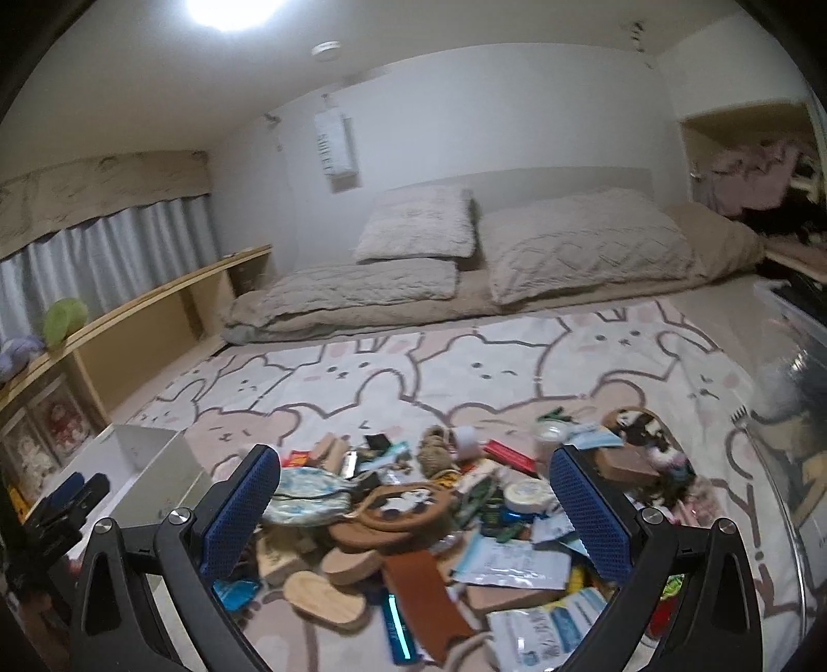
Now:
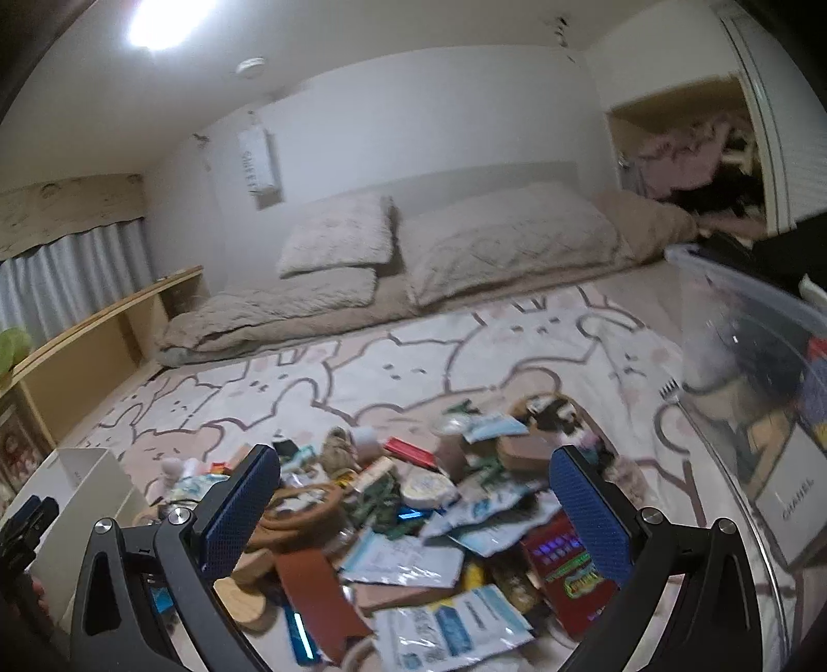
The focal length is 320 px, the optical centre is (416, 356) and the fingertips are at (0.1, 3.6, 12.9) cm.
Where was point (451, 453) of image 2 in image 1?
[550, 460]
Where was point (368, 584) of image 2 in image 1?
[483, 586]
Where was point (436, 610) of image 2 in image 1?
[550, 611]
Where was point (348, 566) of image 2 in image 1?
[459, 568]
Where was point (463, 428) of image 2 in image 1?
[562, 436]
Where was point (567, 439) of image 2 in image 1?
[659, 456]
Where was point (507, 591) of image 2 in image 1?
[605, 592]
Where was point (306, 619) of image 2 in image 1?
[411, 619]
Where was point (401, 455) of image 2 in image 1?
[501, 458]
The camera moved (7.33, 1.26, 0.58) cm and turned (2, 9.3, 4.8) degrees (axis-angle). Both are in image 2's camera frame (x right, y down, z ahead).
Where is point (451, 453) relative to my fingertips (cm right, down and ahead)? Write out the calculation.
Match in image 1: (550, 460)
Lens distortion: too large to triangulate
Estimated depth ≈ 32.9 cm
Right of the camera ≈ 3.8 cm
Down from the camera ≈ 10.4 cm
From the fingertips = (right, down, depth) - fingertips = (3.8, 10.4, 32.9) - (0.1, 3.6, 12.9) = (3.7, 6.8, 20.0) cm
Is that point where the fingertips would close? no
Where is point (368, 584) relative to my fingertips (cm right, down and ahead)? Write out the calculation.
Match in image 1: (483, 586)
Lens distortion: too large to triangulate
Estimated depth ≈ 20.3 cm
Right of the camera ≈ -3.7 cm
Down from the camera ≈ 17.9 cm
From the fingertips = (right, down, depth) - fingertips = (-3.7, 17.9, 20.3) - (0.1, 3.6, 12.9) = (-3.8, 14.3, 7.4) cm
Is that point where the fingertips would close? no
